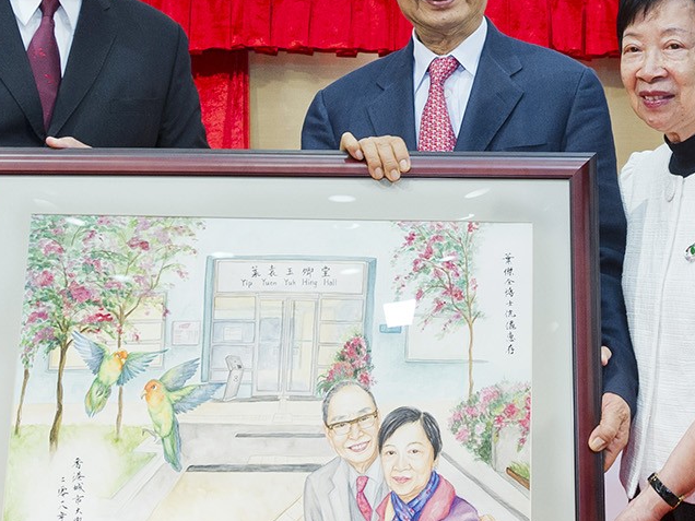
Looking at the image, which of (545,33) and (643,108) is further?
(545,33)

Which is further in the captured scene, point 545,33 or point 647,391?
point 545,33

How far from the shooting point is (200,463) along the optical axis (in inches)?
59.1

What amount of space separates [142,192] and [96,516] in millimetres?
422

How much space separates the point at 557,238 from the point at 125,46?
2.54 ft

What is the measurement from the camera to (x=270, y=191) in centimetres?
154

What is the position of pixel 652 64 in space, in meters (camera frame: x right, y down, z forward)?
(0.48, -0.31, 1.70)

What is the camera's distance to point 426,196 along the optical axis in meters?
1.53

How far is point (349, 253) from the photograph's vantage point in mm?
1522

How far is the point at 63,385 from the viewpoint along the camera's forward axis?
153 centimetres

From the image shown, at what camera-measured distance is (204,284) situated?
60.4 inches

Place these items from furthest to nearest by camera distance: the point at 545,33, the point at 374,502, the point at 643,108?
the point at 545,33
the point at 643,108
the point at 374,502

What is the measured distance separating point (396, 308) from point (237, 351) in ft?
0.71

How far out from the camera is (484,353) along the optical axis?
1491 mm

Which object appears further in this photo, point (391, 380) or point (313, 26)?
point (313, 26)

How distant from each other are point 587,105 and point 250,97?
1482 millimetres

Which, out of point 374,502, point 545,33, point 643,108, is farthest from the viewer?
point 545,33

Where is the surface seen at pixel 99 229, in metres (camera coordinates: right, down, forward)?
(-0.33, -0.04, 1.55)

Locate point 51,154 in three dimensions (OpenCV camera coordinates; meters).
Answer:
(-0.40, -0.15, 1.55)

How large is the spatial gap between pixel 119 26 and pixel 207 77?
1277mm

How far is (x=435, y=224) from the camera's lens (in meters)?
1.52

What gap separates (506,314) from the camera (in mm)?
1498

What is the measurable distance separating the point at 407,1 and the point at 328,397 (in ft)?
2.54
